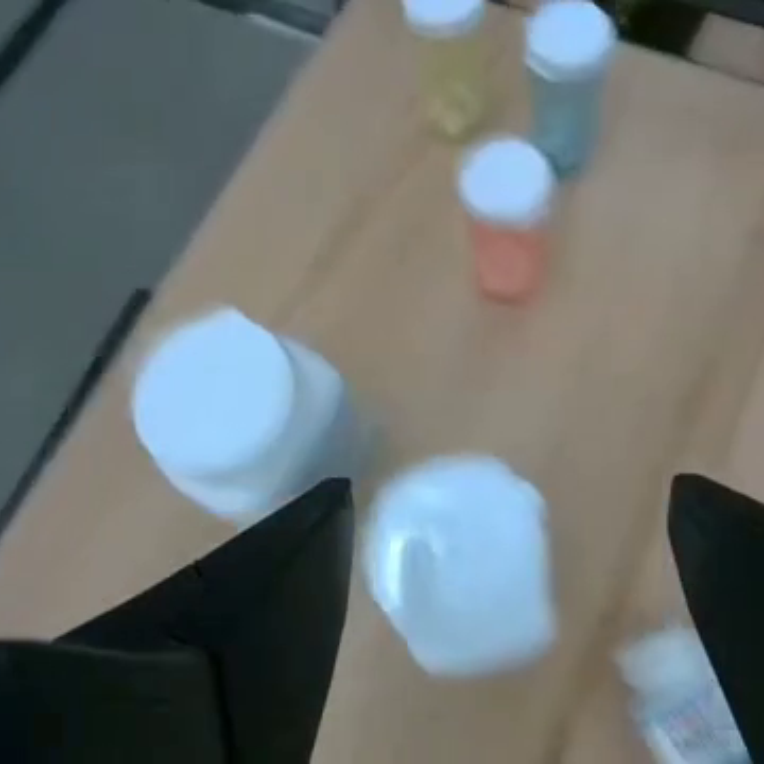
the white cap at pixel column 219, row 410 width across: 3.8 cm.
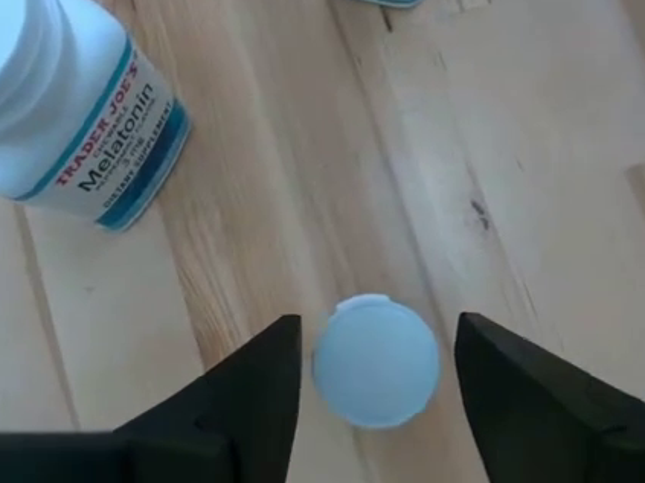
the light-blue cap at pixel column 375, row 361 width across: 2.5 cm.
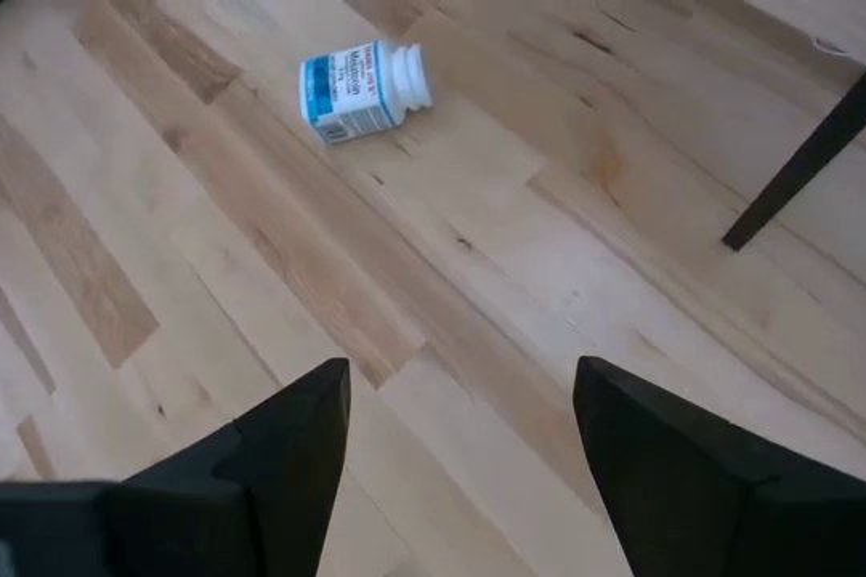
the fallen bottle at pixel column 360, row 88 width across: 5.4 cm.
